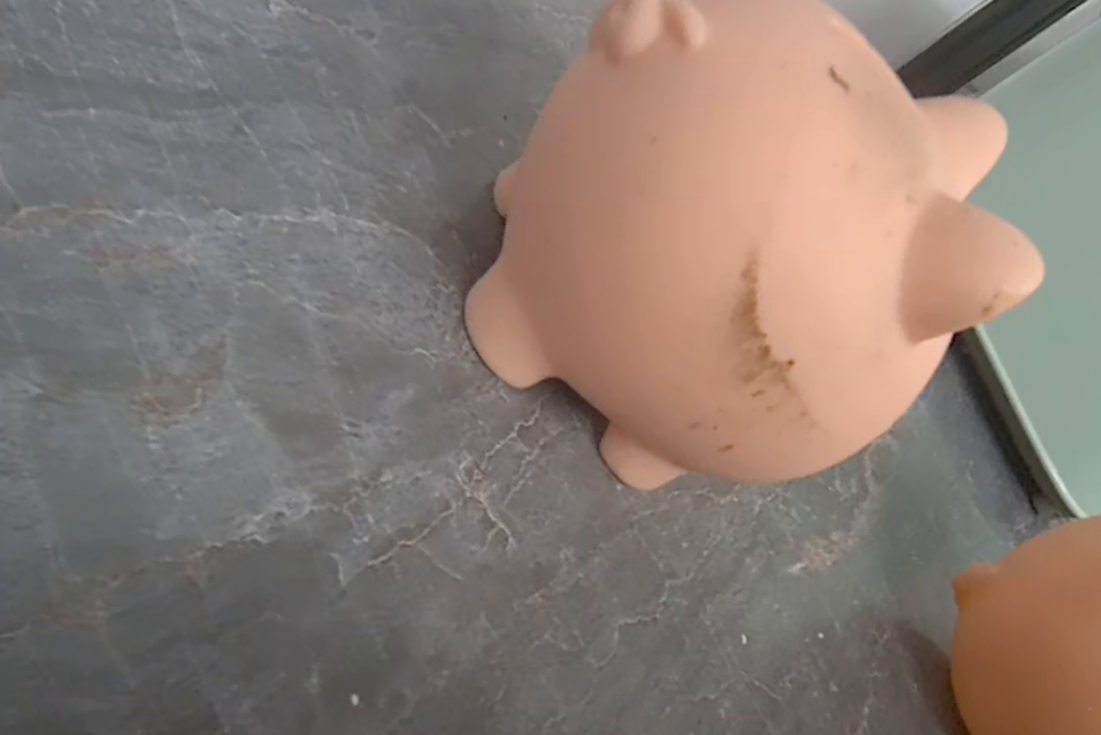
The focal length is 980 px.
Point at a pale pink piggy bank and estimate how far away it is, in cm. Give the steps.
Position in the image: (749, 263)
Opposite edges: (536, 125), (934, 373)
Apparent size = sqrt((934 - 536)**2 + (373 - 125)**2) = 469 px
Physical size ~ 10.6 cm
Distance from the camera = focal length * physical size / apparent size = 980 * 10.6 / 469 = 22.1 cm
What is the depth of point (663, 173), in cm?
20.1
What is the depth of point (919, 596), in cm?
38.9
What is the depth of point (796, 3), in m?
0.211
